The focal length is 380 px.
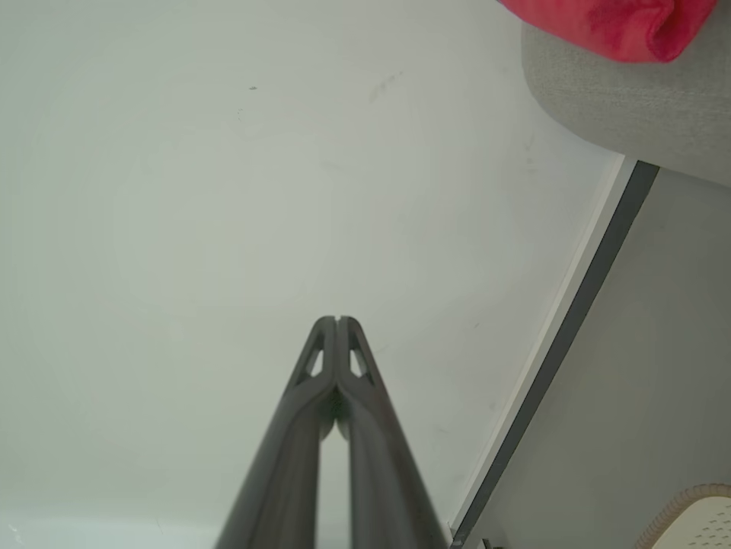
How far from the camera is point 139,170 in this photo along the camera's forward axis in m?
0.51

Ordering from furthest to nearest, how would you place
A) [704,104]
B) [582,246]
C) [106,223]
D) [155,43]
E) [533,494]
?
[533,494], [582,246], [106,223], [155,43], [704,104]

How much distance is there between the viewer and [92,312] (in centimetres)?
59.9

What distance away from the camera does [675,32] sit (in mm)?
167

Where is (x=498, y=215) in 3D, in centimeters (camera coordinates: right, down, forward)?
(20.1, -9.0, 59.1)

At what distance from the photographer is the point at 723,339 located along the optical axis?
462 mm

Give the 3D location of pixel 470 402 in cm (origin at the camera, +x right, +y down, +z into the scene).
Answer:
(21.6, 26.7, 77.1)

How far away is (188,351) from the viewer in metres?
0.65

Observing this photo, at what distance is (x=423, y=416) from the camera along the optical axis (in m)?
0.78

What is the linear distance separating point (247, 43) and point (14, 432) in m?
0.89

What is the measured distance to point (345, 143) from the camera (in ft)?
1.71

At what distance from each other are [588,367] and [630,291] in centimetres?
15.5

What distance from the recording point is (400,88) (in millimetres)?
498

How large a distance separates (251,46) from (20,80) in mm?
300

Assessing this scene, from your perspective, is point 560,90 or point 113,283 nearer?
point 560,90

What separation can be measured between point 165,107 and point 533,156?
506mm

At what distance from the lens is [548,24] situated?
218 mm

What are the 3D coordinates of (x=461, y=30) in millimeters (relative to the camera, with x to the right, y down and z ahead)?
(115, -296, 477)

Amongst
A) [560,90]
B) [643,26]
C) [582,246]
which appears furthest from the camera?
[582,246]

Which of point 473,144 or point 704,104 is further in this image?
point 473,144

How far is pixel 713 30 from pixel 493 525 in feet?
3.38

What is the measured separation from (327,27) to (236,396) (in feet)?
2.05

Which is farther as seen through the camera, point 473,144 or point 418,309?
point 418,309
